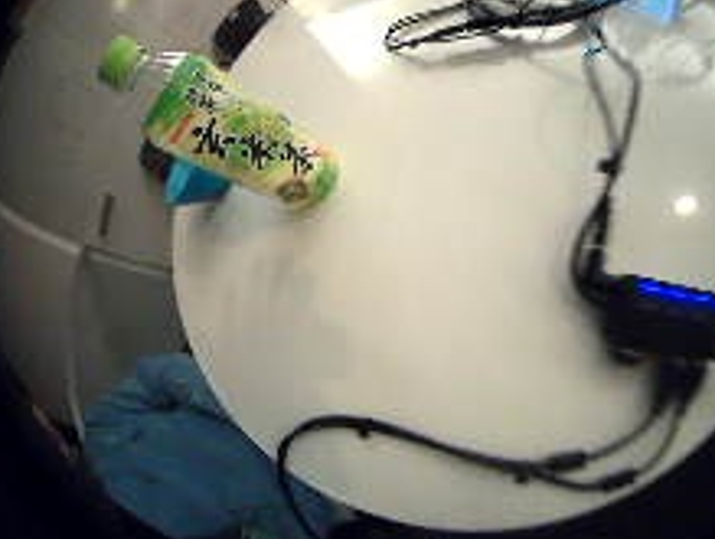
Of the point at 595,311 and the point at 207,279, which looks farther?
the point at 207,279

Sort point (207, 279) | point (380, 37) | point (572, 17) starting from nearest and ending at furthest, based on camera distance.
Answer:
point (572, 17)
point (380, 37)
point (207, 279)

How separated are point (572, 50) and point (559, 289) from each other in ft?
0.62

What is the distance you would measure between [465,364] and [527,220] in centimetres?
9.0

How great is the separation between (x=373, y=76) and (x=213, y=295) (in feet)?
1.04

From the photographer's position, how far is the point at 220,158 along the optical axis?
14.3 cm

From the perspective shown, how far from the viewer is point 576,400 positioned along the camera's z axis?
0.300 ft

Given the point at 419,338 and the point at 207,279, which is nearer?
the point at 419,338

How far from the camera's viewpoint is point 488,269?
5.05 inches

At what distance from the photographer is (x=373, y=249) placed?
0.17 m

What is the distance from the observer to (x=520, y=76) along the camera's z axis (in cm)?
11.9

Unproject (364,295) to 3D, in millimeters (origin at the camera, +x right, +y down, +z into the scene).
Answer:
(4, 18, 174)

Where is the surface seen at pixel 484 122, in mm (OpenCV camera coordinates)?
(87, -100, 135)

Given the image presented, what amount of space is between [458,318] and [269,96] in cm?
41.3

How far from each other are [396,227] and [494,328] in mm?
90

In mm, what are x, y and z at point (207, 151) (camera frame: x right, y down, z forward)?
(-99, -68, 135)

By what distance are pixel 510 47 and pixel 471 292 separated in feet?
0.68

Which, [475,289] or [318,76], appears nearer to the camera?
[475,289]

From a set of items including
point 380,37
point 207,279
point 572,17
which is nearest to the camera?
point 572,17

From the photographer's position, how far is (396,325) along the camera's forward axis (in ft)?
0.52

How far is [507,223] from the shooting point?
12.3cm

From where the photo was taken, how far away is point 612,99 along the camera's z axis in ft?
0.26

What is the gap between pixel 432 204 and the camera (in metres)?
0.15
